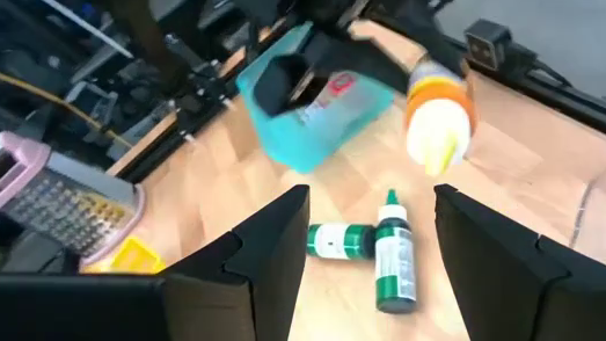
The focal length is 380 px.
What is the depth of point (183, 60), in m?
0.697
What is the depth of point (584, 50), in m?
1.362
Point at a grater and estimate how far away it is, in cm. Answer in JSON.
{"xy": [42, 189], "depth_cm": 60.6}
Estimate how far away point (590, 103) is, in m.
0.352
